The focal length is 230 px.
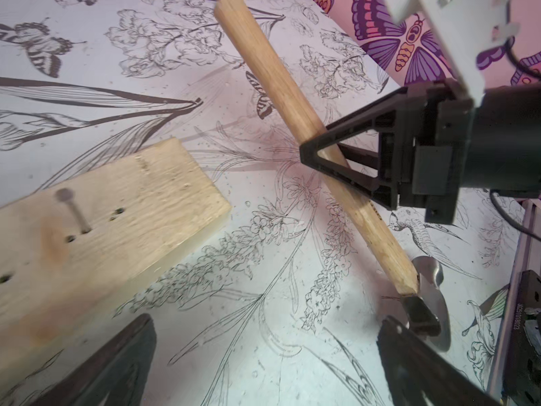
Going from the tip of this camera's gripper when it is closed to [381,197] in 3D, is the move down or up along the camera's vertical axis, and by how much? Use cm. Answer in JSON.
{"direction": "up", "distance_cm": 5.2}

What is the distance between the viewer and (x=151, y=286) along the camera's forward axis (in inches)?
6.95

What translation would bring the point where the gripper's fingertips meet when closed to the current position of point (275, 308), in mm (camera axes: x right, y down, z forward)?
(5, 38, 107)

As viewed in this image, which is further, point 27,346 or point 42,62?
point 42,62

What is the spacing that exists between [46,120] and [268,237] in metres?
0.229

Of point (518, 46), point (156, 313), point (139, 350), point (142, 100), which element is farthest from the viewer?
point (518, 46)

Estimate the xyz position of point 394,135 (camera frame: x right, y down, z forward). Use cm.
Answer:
(7.3, -3.8, 13.5)

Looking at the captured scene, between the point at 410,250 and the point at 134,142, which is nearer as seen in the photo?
the point at 134,142

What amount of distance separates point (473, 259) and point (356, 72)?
1.242ft

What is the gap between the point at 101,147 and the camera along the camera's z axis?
0.696 feet

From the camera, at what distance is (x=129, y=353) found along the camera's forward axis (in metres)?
0.079

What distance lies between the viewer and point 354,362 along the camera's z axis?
206 millimetres

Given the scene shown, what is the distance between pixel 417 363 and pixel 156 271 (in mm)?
160

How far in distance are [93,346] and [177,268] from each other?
0.067 metres

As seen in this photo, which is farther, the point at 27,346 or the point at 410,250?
the point at 410,250

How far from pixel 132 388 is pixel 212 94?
29.0 centimetres

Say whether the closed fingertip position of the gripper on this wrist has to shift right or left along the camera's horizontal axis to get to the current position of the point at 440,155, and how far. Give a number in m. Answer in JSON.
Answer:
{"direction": "right", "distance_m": 0.091}

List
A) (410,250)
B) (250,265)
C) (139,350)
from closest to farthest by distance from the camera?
(139,350) → (250,265) → (410,250)

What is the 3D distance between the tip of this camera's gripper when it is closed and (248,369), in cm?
10.7

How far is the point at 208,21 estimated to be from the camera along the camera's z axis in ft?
1.209

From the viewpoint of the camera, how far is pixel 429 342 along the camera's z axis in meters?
0.198

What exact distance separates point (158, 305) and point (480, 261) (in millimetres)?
421

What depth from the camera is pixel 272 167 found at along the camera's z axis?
0.901ft

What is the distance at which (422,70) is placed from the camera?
1.660ft

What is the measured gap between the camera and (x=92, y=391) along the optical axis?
64 mm

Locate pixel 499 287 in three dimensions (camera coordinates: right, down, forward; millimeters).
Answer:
(318, 110, 322)

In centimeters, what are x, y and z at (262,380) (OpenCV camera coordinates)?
(-0.6, 12.6, 17.6)
